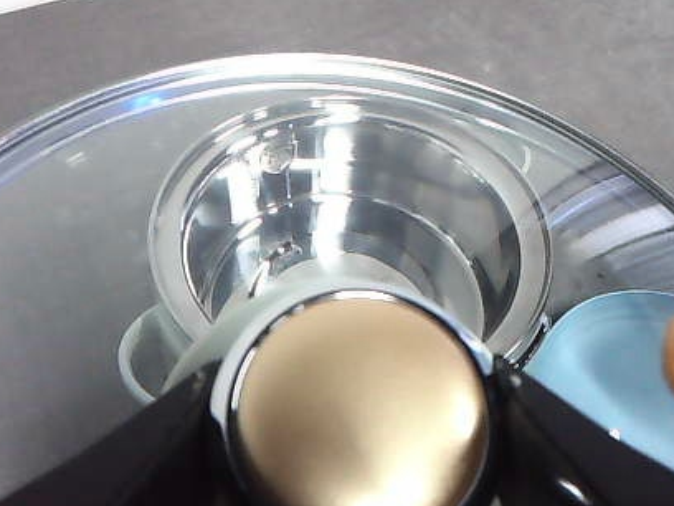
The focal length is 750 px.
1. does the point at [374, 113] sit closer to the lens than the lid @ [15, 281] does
yes
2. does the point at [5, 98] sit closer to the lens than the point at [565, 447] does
no
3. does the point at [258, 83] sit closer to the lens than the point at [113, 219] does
yes
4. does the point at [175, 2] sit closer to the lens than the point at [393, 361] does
no
